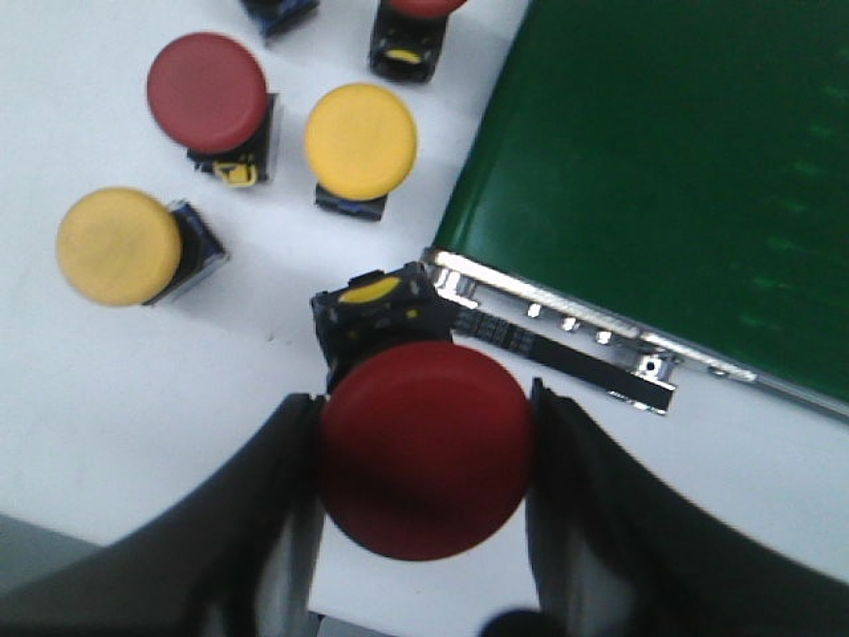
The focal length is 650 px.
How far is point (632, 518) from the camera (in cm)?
7.7
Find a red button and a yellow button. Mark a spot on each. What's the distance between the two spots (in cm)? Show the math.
Red button: at (207, 89), depth: about 21.3 cm
Yellow button: at (120, 246), depth: about 21.1 cm
Offset across the image: about 5.8 cm
Depth offset = 21.3 - 21.1 = 0.2 cm
Total distance = sqrt(offset across the image^2 + depth offset^2) = sqrt(5.8^2 + 0.2^2) = 5.8 cm
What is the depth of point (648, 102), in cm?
23.3
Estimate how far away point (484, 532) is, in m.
0.115
